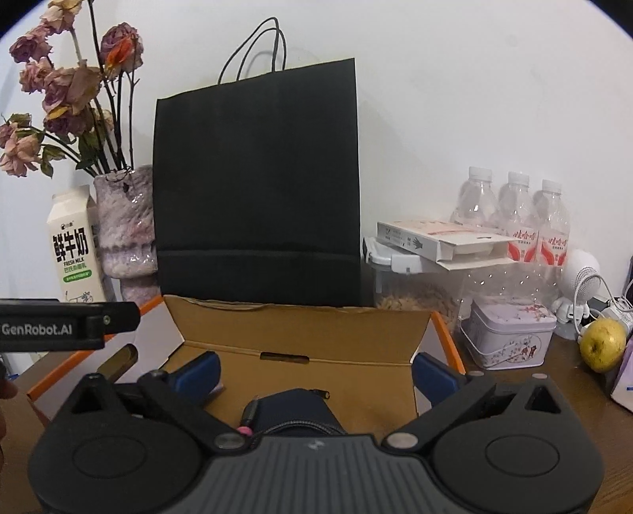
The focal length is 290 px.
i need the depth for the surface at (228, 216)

About 30.9 centimetres from the camera.

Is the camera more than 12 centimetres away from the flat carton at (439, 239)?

yes

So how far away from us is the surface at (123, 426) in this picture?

Looks like 5.2 centimetres.

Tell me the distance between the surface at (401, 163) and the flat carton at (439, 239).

Looks like 16.8 centimetres.

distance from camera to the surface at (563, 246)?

30.7 centimetres, roughly.

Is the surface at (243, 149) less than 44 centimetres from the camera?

yes

